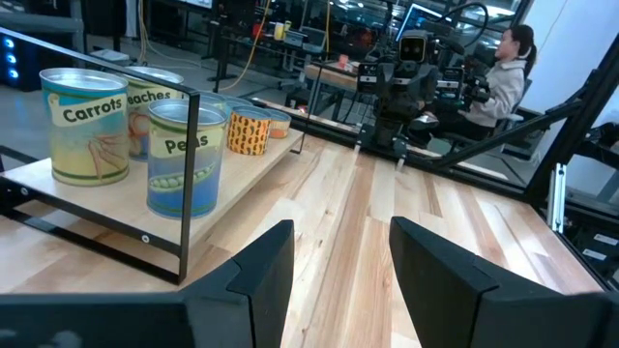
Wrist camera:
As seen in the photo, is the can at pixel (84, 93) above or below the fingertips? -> The can at pixel (84, 93) appears above the fingertips in the photo.
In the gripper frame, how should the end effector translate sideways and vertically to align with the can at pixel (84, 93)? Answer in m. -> The in-plane displacement from the gripper axis to the can at pixel (84, 93) amounts to 0.212 metres left and 0.032 metres up.
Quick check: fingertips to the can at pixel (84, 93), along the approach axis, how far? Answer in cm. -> Measured along the approach axis, the fingertips are short of the can at pixel (84, 93) by 18.6 centimetres.
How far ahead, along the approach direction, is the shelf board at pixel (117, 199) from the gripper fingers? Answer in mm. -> Measured along the approach axis, the fingertips are short of the shelf board at pixel (117, 199) by 182 millimetres.
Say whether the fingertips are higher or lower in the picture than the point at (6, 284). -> The fingertips are higher in the picture.
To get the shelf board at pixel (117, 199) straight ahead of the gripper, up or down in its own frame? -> In the gripper's own frame, pointing straight at the shelf board at pixel (117, 199) requires the gripper to move down.
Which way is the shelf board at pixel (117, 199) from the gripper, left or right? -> In the photo, the shelf board at pixel (117, 199) is found to the left of the gripper.
